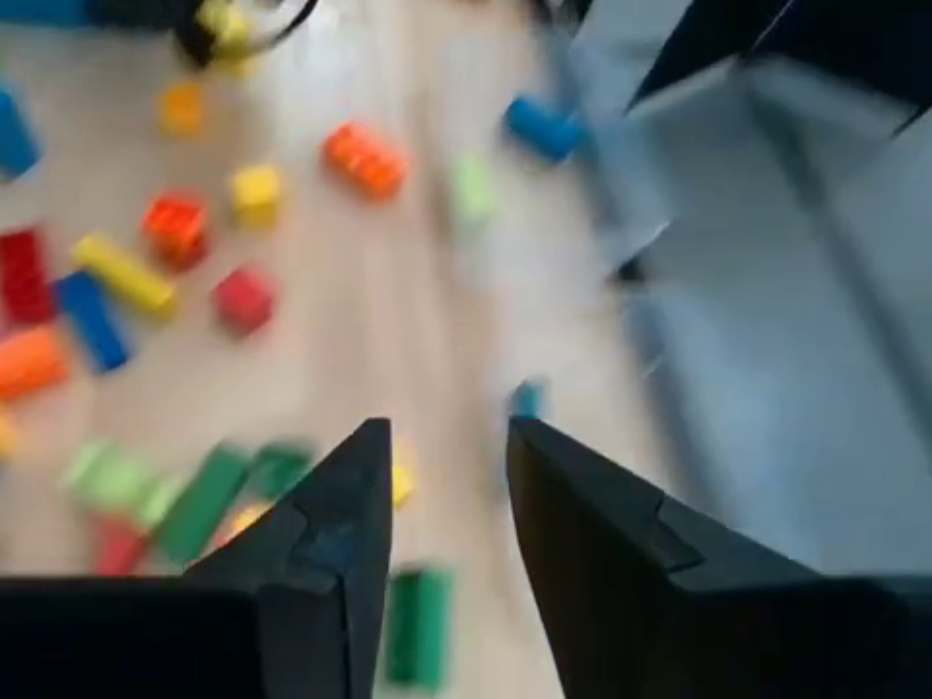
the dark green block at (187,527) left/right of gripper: left
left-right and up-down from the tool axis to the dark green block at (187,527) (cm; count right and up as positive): -12.6, -16.5
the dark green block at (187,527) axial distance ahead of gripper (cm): 20.6
